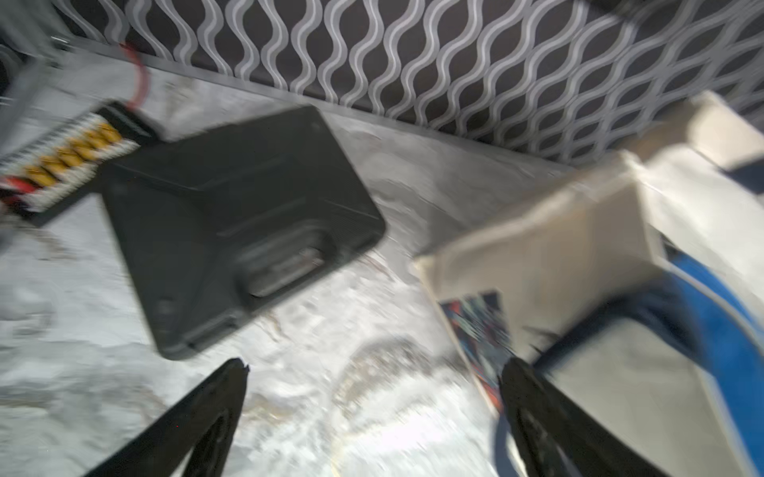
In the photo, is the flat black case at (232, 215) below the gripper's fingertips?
No.
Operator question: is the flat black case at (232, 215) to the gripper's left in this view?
Yes.
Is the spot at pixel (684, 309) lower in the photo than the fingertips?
No.
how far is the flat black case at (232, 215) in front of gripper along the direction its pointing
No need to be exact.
17cm.
